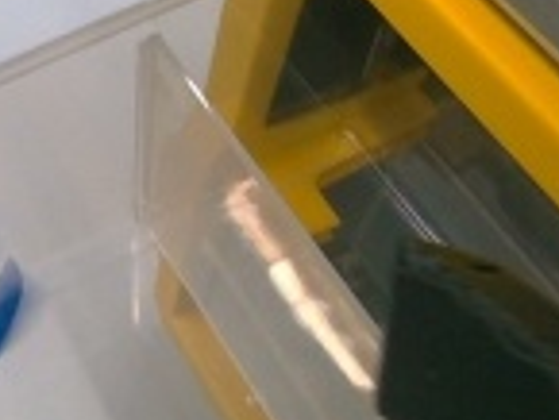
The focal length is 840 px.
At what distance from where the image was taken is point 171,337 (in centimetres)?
33.8

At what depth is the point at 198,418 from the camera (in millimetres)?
324

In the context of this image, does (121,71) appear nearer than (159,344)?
Yes

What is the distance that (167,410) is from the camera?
0.322 m

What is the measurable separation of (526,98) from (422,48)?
0.020m

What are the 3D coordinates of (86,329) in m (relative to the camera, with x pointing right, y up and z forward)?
(-0.077, -0.049, 0.332)

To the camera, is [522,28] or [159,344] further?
[159,344]

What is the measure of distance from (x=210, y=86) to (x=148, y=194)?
0.029m

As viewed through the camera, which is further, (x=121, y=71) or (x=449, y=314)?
(x=121, y=71)

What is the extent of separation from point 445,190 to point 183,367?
13.9 cm

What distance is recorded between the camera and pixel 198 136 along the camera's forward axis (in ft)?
0.525

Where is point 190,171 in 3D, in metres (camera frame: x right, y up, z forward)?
(-0.018, 0.008, 0.171)

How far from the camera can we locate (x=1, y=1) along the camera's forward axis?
415mm

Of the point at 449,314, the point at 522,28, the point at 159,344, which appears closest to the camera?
the point at 449,314

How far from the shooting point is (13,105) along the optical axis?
0.498 feet

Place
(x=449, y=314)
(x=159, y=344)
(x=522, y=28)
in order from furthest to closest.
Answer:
(x=159, y=344), (x=522, y=28), (x=449, y=314)

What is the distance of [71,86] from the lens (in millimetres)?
158

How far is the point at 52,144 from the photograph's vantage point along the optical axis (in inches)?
6.64

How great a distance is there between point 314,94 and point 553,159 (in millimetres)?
91

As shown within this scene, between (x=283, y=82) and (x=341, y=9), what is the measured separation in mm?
22

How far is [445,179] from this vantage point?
0.244 m

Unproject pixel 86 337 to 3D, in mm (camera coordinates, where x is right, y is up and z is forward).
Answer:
(-77, -51, 330)

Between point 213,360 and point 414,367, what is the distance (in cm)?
21.8
